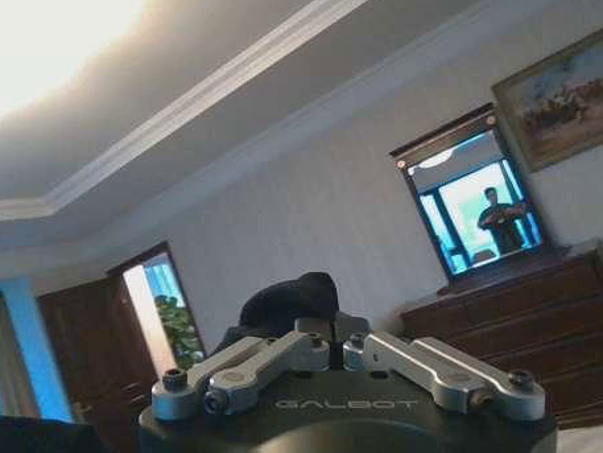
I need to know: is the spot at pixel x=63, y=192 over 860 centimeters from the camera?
no
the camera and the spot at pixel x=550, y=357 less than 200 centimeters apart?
no
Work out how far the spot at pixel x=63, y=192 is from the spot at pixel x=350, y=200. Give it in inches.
83.9
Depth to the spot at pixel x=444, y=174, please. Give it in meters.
3.403
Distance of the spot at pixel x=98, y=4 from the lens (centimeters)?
202.1
